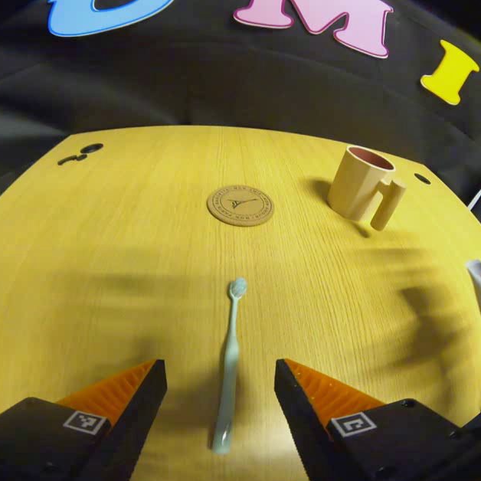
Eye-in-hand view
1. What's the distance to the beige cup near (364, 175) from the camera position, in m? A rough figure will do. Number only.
0.26
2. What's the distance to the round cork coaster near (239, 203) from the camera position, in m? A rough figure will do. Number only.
0.32
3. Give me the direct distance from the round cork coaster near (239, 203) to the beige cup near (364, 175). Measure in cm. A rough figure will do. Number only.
18
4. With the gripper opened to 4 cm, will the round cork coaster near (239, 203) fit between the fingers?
No
